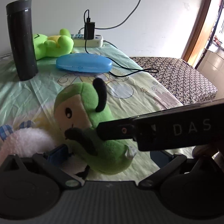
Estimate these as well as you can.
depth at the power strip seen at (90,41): 425 mm.
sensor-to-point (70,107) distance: 144 mm.
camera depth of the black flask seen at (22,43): 204 mm.
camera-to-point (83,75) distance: 309 mm.
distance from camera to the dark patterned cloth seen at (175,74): 736 mm.
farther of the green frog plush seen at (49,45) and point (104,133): The green frog plush seen at (49,45).
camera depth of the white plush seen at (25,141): 101 mm.
